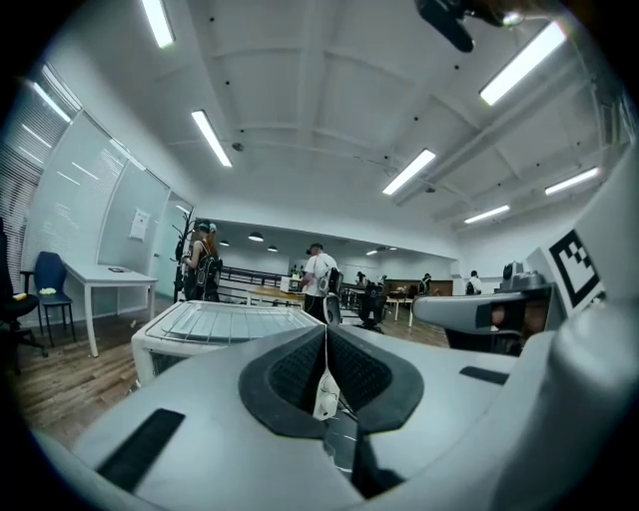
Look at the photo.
Q: What's the distance to pixel (252, 136) from the camera position?
(A) 4.89m
(B) 2.50m
A: B
Q: If you stretched a string from pixel (381, 265) straight to pixel (356, 137), how long would it be?
(A) 5.75m
(B) 9.19m
(C) 3.60m
A: C
Q: Measure the straight-line distance from pixel (261, 201) to pixel (410, 221).
(A) 4.07m
(B) 8.71m
A: A
Q: Has pixel (458, 225) got more than 2m of space between it and the camera?
(A) Yes
(B) No
A: A
Q: Along the viewing direction, how far away is pixel (300, 341)?
(A) 0.14m
(B) 0.08m
A: B
Q: Pixel (458, 225) to pixel (252, 136), how far?
(A) 4.42m
(B) 6.62m
(C) 2.95m
A: B
